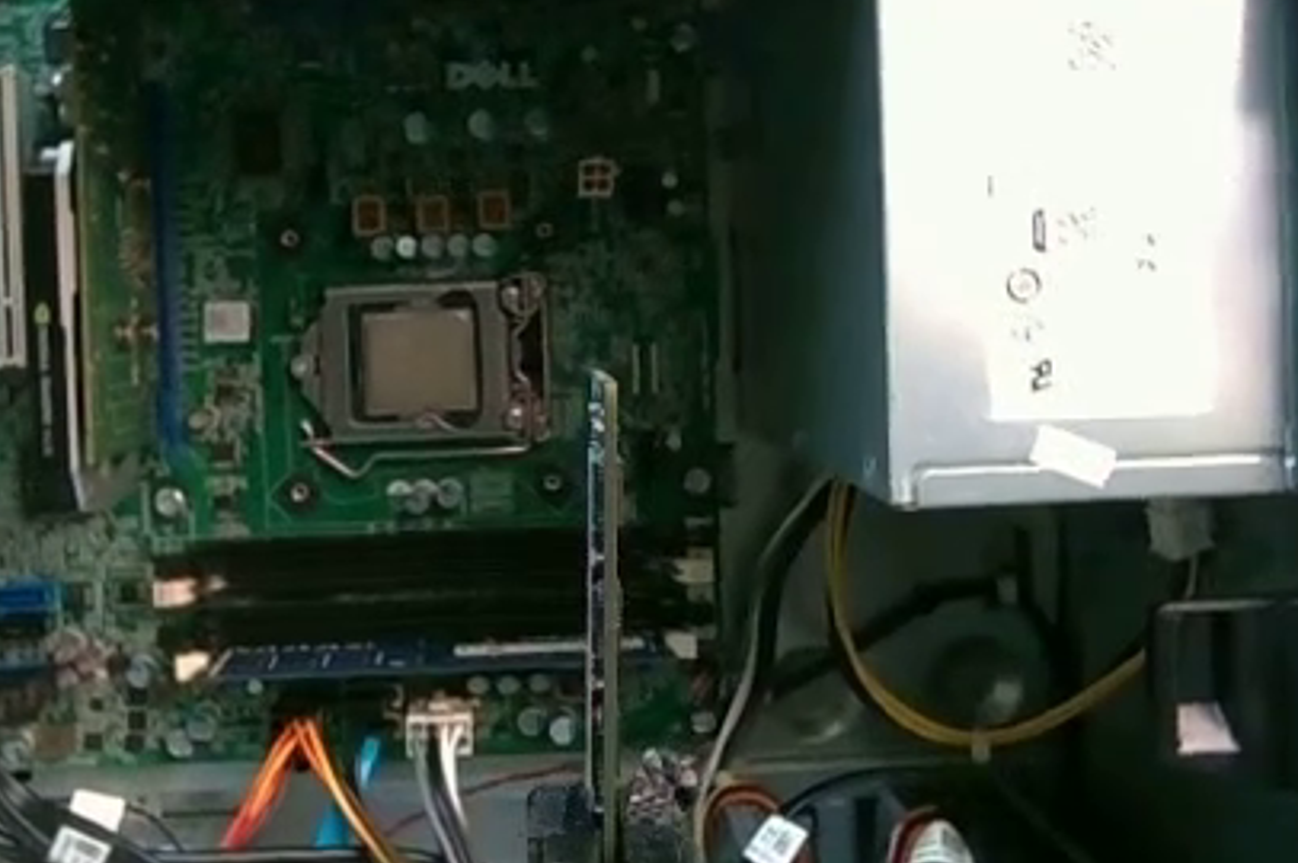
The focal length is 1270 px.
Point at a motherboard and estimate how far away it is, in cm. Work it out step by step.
Position in the image: (260, 302)
Endpoints: (291, 21), (305, 709)
Apparent size = sqrt((305 - 291)**2 + (709 - 21)**2) = 688 px
True size ~ 20.0 cm
Distance from the camera = focal length * true size / apparent size = 1270 * 20.0 / 688 = 36.9 cm
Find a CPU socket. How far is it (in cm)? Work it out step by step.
Position in the image: (404, 359)
Endpoints: (302, 359), (545, 359)
Apparent size = 545 - 302 = 243 px
True size ~ 7.1 cm
Distance from the camera = focal length * true size / apparent size = 1270 * 7.1 / 243 = 37.1 cm
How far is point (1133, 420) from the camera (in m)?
0.24
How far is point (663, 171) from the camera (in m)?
0.38
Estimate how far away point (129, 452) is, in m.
0.34
